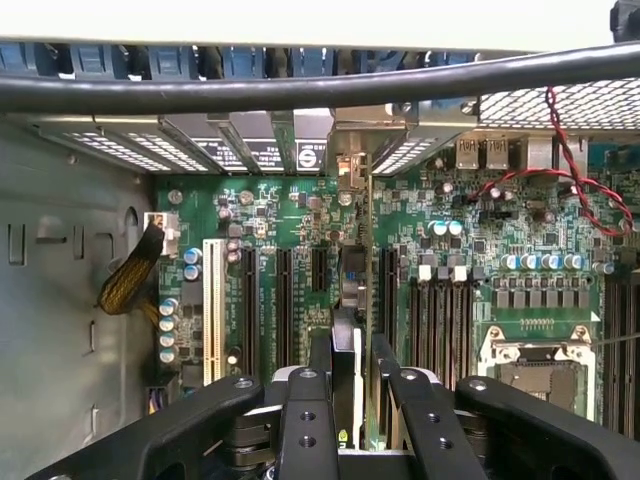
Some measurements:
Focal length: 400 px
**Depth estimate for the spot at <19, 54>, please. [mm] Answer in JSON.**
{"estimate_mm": 104}

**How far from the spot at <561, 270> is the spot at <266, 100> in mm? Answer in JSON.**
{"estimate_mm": 231}

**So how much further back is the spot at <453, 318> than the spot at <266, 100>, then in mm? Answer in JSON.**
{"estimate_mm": 152}

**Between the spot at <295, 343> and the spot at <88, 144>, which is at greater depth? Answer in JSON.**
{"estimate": "spot at <295, 343>"}

